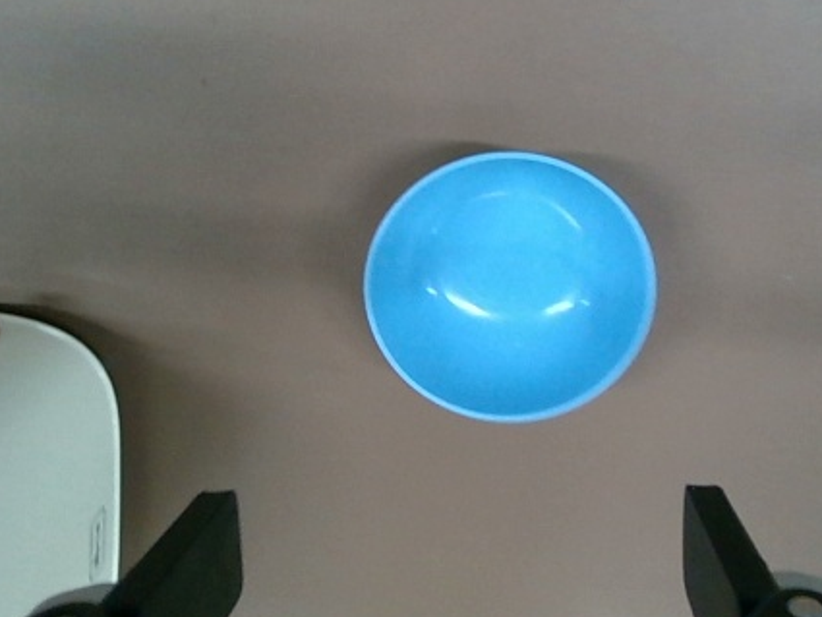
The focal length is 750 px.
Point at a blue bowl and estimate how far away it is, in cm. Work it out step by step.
Location: (509, 269)
Edge pixels: (364, 287), (654, 287)
Span in pixels = 654 - 364 = 290 px
Actual span ≈ 14.2 cm
Distance = focal length · actual span / span in pixels = 750 · 14.2 / 290 = 36.7 cm
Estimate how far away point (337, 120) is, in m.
0.379
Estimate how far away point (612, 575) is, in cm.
45.6
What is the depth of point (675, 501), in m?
0.443
